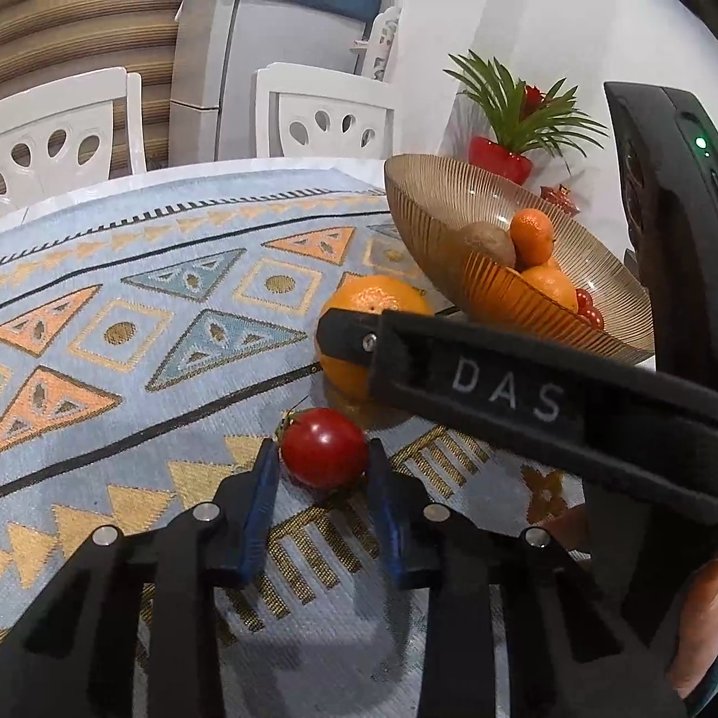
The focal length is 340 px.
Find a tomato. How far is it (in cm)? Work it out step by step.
Pixel: (324, 449)
Edge pixels: (311, 408), (335, 487)
Size in the image = √((335 - 311)² + (487 - 408)²) = 83 px
Physical size ≈ 3.0 cm
Distance from the camera = focal length × physical size / size in the image = 340 × 3.0 / 83 = 12.3 cm
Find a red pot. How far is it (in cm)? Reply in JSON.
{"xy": [484, 153], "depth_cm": 56.9}
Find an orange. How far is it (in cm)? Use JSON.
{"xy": [529, 225], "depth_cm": 19.4}
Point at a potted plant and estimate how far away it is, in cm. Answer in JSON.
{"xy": [527, 118], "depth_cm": 46.7}
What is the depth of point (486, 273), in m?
0.152
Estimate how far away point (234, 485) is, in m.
0.092
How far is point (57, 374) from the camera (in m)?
0.134
